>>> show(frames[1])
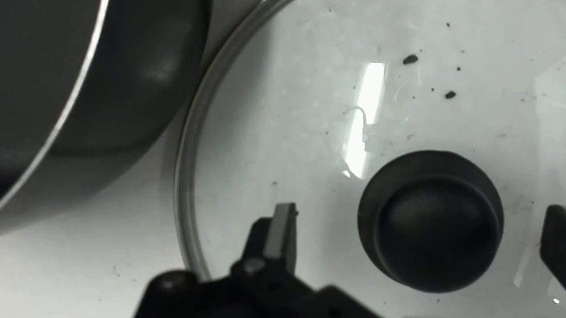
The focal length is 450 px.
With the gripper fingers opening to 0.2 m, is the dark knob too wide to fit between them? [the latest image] No
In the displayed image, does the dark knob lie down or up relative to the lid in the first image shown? down
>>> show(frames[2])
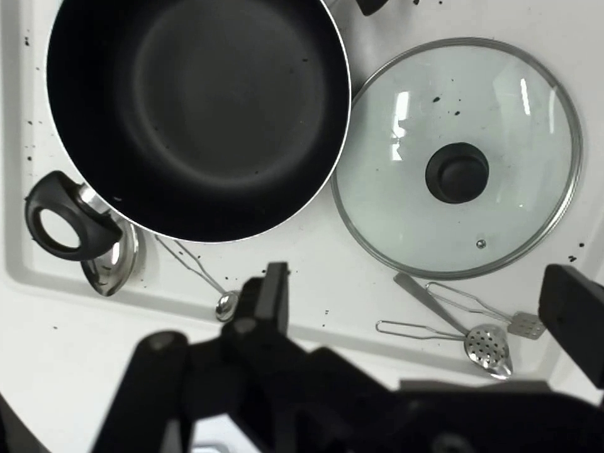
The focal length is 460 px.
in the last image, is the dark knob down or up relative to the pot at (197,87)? down
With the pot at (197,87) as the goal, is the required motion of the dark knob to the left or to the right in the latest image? left
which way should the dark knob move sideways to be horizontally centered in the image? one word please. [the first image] left
